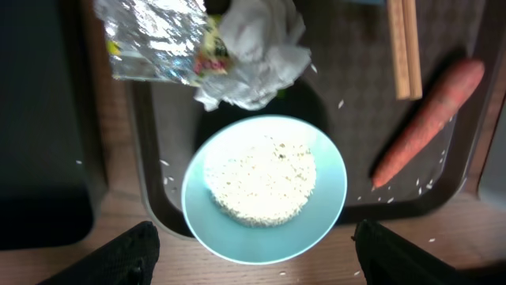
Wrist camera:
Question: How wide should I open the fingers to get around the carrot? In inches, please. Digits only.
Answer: 0.9

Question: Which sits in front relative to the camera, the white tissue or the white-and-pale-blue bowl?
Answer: white tissue

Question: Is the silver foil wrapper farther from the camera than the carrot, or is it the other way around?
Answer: carrot

